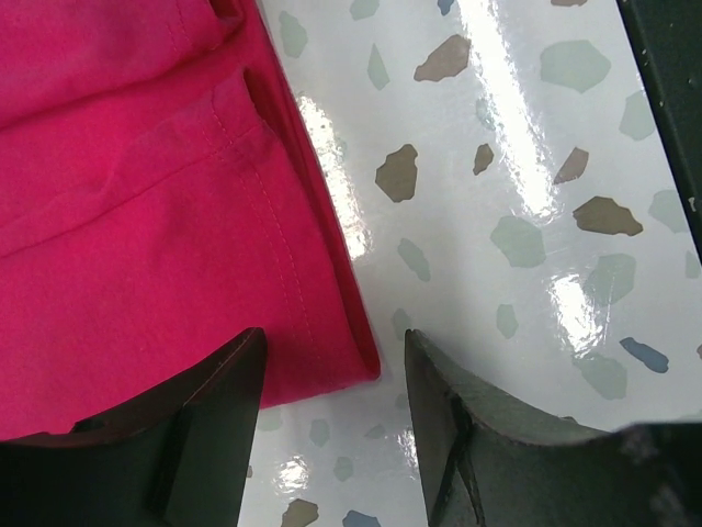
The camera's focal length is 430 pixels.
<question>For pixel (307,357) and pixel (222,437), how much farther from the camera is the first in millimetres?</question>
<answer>59mm</answer>
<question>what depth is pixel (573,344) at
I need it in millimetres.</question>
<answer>141mm</answer>
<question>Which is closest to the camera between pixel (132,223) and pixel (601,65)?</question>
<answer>pixel (601,65)</answer>
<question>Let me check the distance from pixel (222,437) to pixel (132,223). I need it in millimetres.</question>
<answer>102mm</answer>
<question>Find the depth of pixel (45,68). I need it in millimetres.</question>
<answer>166mm</answer>
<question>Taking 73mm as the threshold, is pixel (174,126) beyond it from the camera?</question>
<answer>yes</answer>
